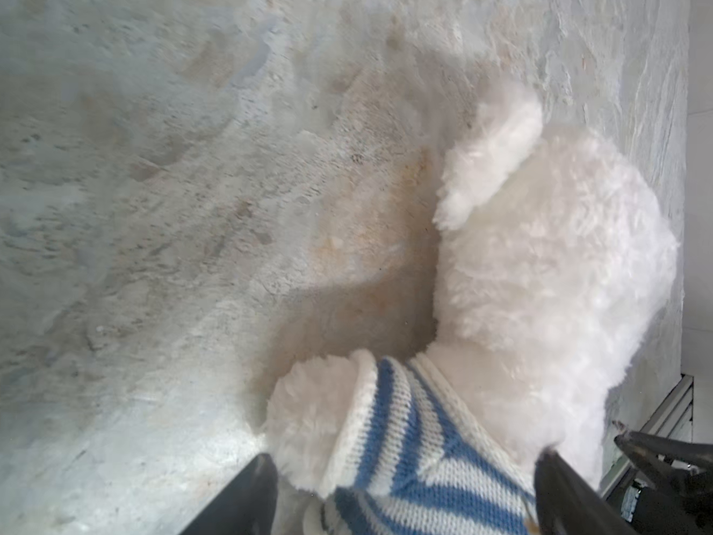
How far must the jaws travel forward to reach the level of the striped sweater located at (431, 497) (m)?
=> 0.018 m
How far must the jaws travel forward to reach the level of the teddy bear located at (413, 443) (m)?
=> 0.026 m
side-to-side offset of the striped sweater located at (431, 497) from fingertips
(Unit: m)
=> right: 0.011 m
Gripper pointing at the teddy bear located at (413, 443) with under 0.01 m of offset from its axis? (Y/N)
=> N
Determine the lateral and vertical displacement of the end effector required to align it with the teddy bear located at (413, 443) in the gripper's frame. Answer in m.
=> right: 0.004 m, then down: 0.023 m
